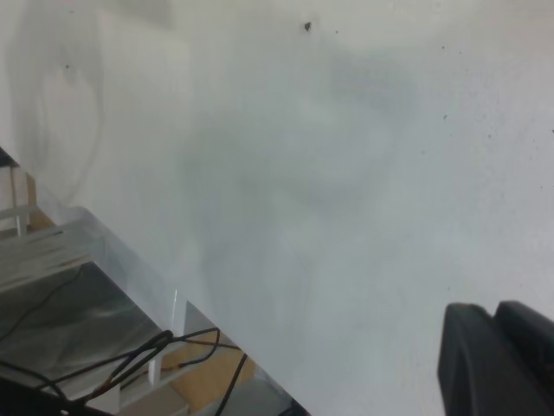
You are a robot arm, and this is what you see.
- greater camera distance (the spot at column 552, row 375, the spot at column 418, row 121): the spot at column 418, row 121
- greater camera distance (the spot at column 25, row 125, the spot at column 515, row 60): the spot at column 25, row 125
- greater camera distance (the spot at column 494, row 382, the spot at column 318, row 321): the spot at column 318, row 321
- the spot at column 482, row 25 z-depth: 21.0 cm
